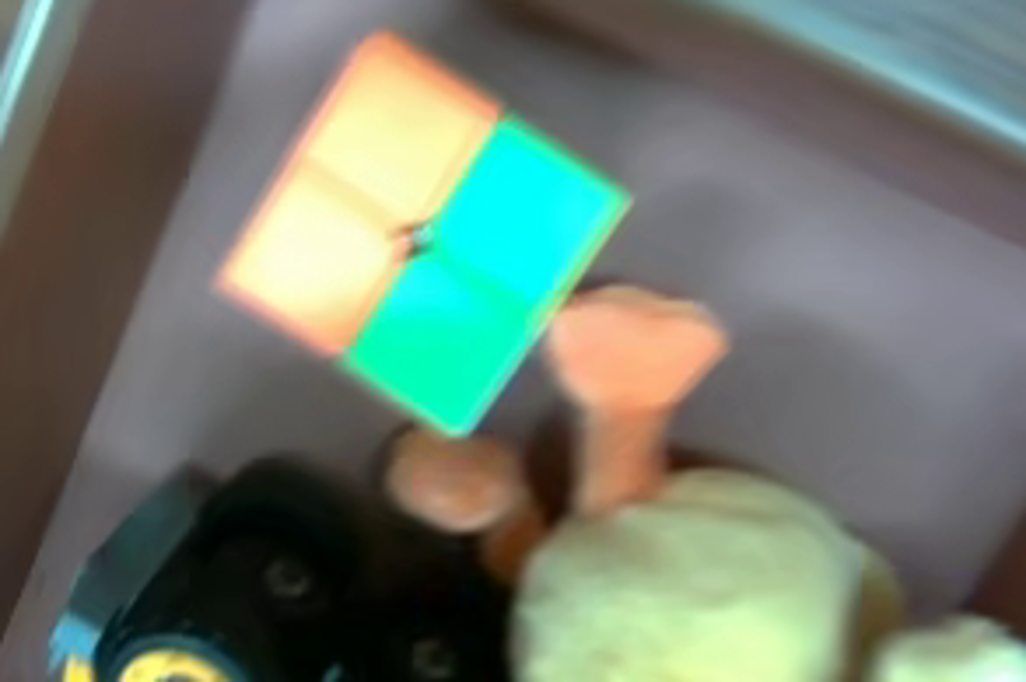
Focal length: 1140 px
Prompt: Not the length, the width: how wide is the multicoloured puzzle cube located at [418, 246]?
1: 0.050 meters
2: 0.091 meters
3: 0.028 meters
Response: 1

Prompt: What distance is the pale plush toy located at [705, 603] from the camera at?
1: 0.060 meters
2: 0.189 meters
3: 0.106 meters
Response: 2

